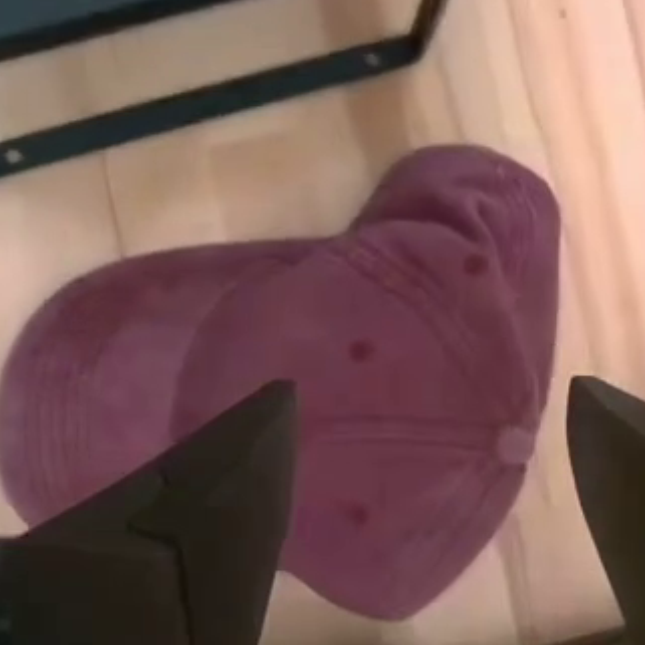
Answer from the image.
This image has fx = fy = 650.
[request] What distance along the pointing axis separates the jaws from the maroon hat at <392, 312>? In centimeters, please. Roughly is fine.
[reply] Roughly 14 cm.
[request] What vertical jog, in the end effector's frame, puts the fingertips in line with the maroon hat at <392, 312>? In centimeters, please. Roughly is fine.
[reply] 4 cm down.
